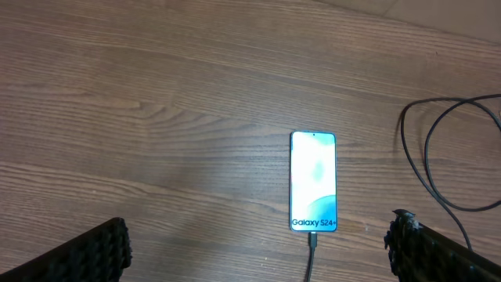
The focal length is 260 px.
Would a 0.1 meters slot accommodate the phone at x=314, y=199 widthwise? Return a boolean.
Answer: True
